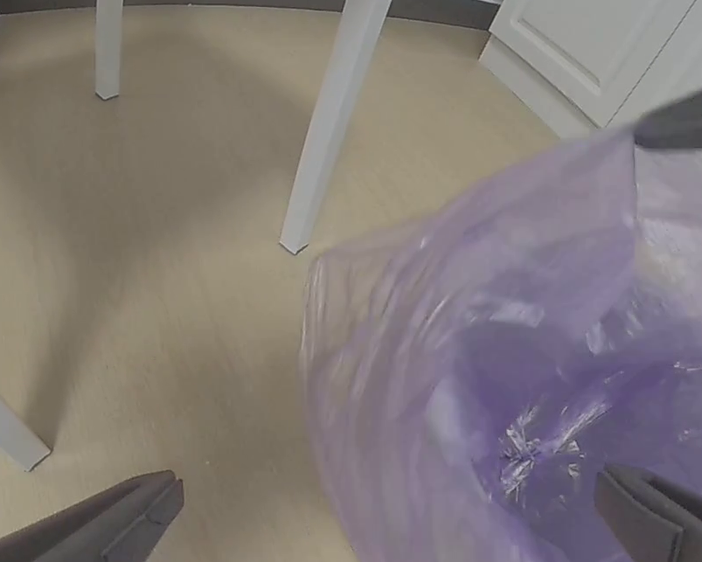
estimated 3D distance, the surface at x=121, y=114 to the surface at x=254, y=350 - 40 centimetres
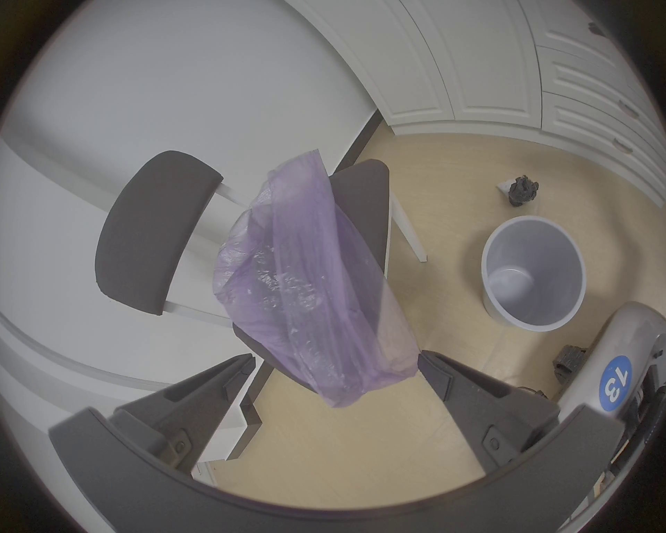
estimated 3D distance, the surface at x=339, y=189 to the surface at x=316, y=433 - 90 centimetres
